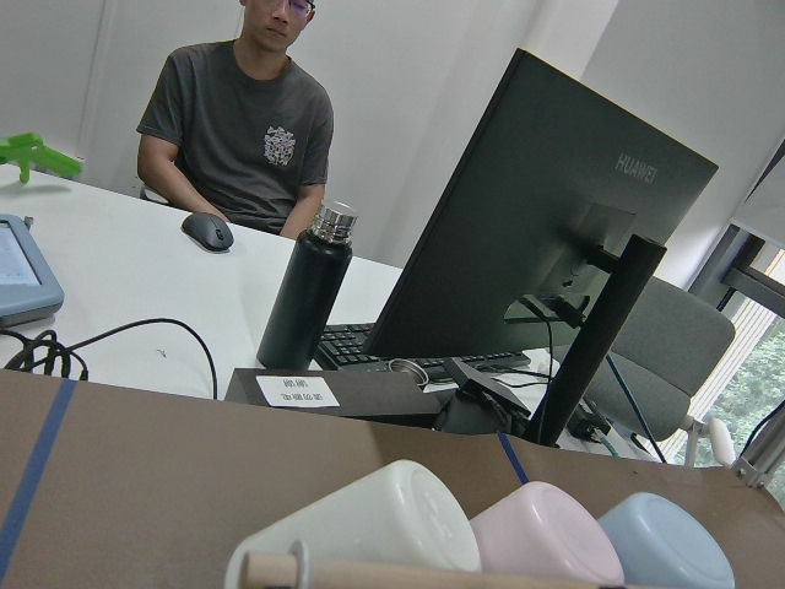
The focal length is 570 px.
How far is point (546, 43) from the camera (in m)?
1.95
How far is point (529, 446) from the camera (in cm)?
59.3
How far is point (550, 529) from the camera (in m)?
0.23
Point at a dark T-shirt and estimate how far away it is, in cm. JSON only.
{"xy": [252, 138], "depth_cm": 149.0}
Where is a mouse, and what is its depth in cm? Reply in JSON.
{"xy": [209, 230], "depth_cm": 98.3}
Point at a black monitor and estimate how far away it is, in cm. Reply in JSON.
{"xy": [562, 177], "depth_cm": 57.0}
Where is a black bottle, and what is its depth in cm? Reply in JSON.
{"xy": [320, 258], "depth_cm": 66.2}
